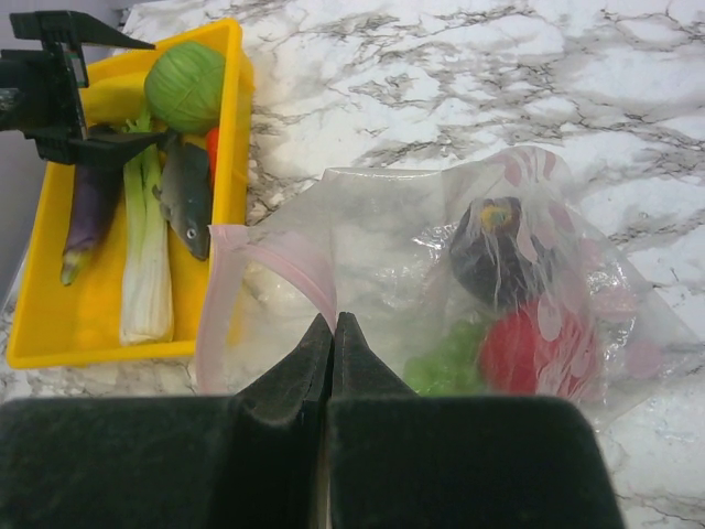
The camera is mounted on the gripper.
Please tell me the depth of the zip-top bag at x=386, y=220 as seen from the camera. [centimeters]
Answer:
Roughly 40.7 cm.
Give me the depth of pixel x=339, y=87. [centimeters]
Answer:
Approximately 48.1 cm.
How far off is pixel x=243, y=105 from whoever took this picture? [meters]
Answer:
The camera is 0.480 m from pixel x=243, y=105.
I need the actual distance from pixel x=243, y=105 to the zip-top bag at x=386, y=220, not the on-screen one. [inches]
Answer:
About 8.6 in apart.
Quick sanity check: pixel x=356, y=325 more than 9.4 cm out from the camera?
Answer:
Yes.
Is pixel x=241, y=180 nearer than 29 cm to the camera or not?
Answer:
No.
